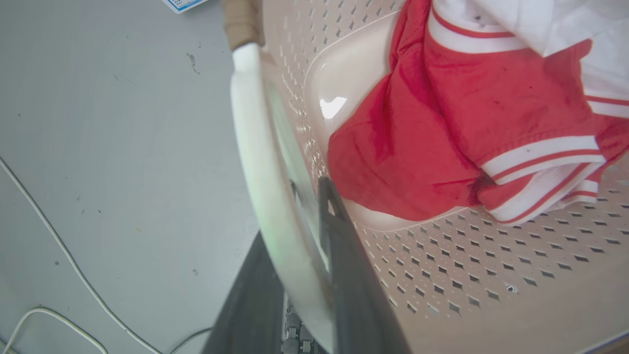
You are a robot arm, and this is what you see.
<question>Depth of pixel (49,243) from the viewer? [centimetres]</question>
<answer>45.2 centimetres.</answer>
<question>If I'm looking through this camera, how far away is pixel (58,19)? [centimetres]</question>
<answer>43.0 centimetres.</answer>
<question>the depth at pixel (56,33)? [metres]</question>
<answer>0.427 metres.</answer>
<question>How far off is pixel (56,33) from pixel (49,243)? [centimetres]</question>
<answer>41.3 centimetres.</answer>
